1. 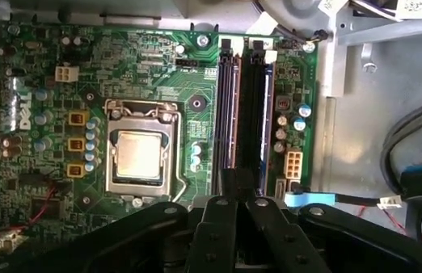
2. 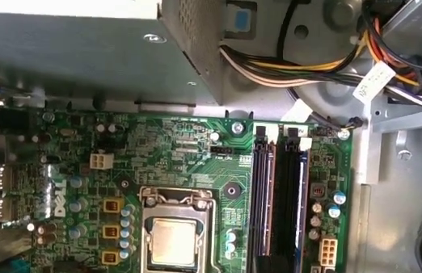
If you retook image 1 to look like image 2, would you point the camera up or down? up
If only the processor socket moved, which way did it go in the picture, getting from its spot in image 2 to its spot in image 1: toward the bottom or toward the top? toward the top
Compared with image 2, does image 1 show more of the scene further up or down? down
